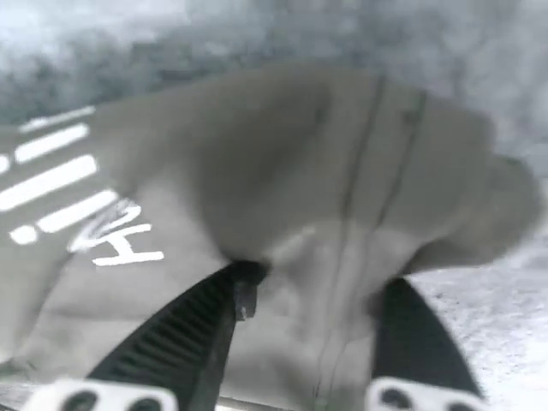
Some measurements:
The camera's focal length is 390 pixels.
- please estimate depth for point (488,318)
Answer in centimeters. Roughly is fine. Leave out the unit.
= 14
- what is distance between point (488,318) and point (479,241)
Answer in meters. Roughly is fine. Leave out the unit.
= 0.06
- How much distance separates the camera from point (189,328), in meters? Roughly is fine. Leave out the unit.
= 0.10
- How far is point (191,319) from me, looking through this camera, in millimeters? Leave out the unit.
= 99
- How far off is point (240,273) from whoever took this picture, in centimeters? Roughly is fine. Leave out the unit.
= 12
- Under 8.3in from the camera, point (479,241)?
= yep
